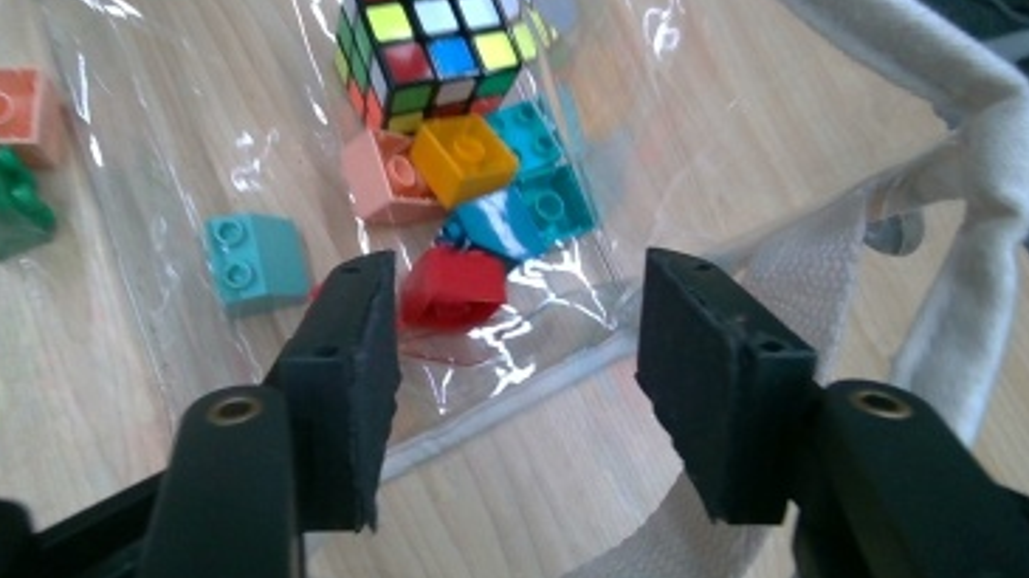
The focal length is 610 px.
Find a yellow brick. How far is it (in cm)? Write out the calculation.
Pixel: (466, 153)
Endpoints: (421, 175), (497, 137)
Size in pixels = √((497 − 421)² + (175 − 137)²) = 85 px
True size ≈ 3.6 cm
Distance = focal length × true size / size in pixels = 610 × 3.6 / 85 = 25.8 cm
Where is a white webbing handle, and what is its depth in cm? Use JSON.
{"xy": [988, 170], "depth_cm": 8.1}
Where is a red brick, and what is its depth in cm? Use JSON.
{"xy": [458, 291], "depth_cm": 22.9}
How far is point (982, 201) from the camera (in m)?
0.08
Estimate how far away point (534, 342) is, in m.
0.27
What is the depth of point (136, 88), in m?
0.25
